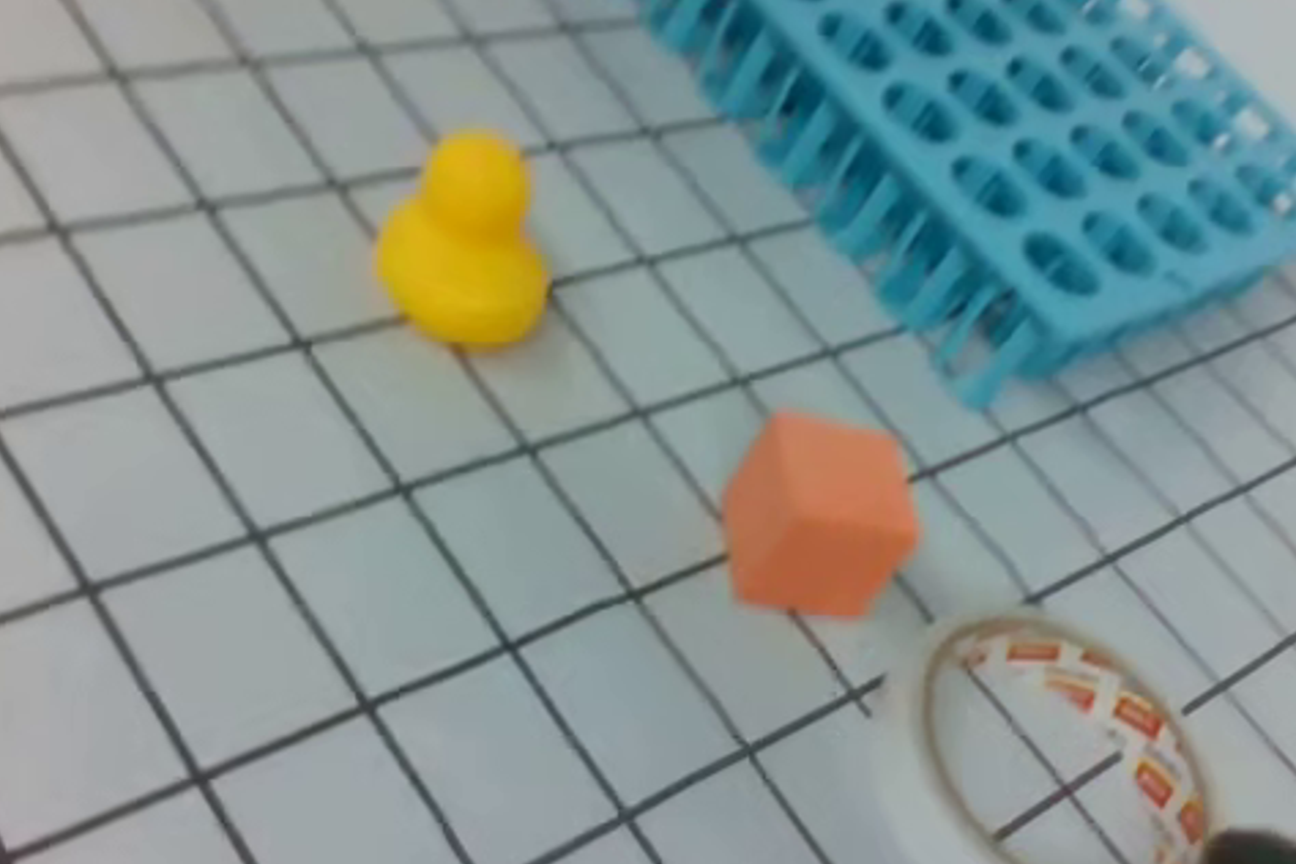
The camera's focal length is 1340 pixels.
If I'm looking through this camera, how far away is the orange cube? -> 413 mm
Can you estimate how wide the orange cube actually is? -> 64 mm
